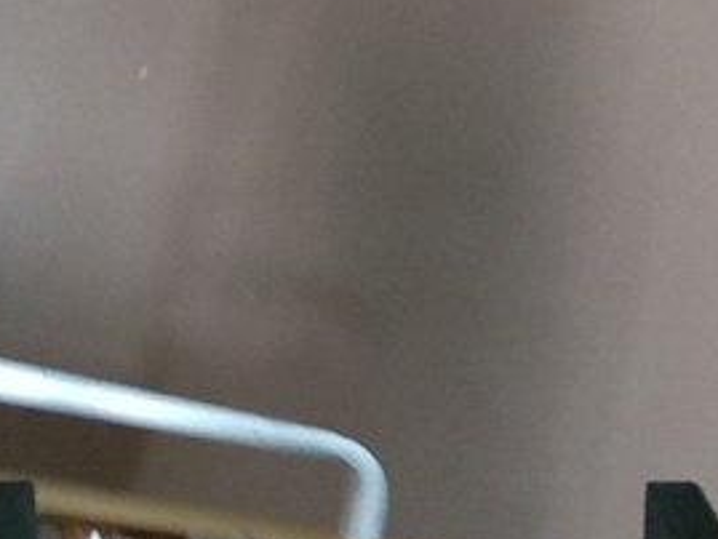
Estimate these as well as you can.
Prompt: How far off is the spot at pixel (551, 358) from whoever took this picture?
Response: 49.4 cm

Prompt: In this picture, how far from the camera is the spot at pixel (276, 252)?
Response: 45.3 cm

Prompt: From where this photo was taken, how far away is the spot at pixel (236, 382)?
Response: 45.0 cm

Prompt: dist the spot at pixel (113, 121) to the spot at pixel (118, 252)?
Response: 5.5 cm

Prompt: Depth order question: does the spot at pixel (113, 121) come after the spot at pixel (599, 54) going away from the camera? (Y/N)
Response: N

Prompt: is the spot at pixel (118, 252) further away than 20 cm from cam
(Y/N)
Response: Y

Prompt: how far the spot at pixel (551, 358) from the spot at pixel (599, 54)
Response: 14.9 cm

